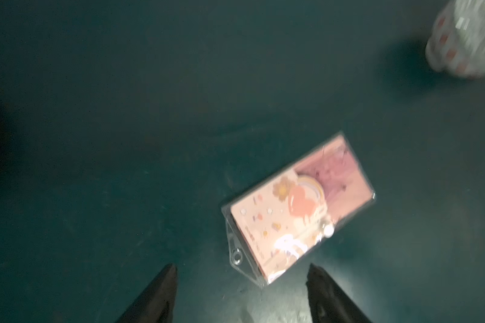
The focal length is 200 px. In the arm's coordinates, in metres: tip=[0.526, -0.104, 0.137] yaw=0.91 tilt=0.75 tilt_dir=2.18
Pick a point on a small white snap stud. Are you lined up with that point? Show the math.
Small white snap stud: pixel (328, 231)
Spot straight below the gripper: (215, 248)
Error right in the image ≈ 0.127 m
Error up in the image ≈ 0.011 m
Image right, in the arm's axes = (cos(yaw), sin(yaw)) = (cos(0.91), sin(0.91)) = (0.614, 0.790)
Image up, in the arm's axes = (-sin(yaw), cos(yaw)) = (-0.790, 0.614)
Move = error right * image right + error up * image up = 0.127 * (0.614, 0.790) + 0.011 * (-0.790, 0.614) = (0.069, 0.107) m
Target = tip + move = (0.526, -0.104) + (0.069, 0.107) = (0.595, 0.003) m
Distance to move = sqrt(0.069^2 + 0.107^2) = 0.127 m
Lined up (within 0.02 m)? 0.127 >= 0.02, so no
